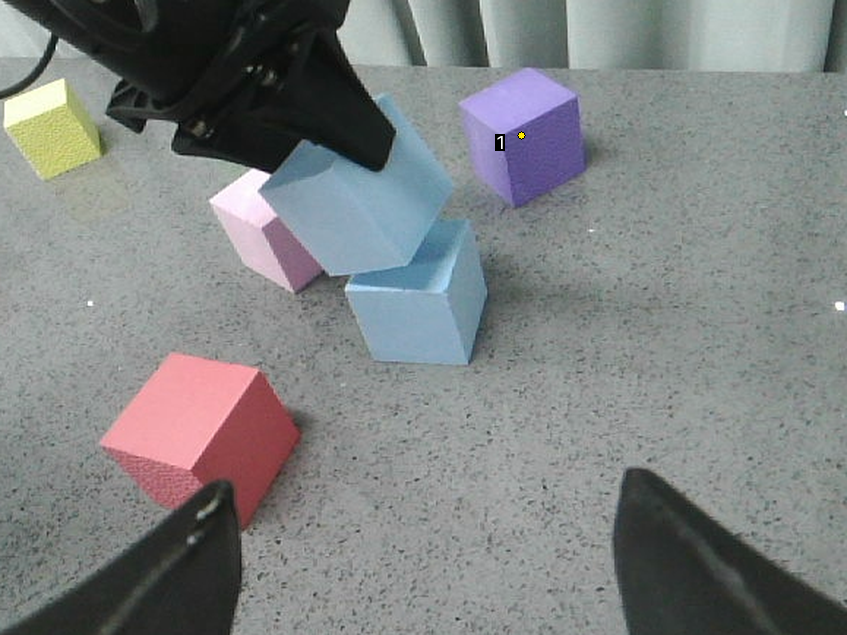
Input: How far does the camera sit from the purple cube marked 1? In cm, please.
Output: 47 cm
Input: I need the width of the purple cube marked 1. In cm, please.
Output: 9 cm
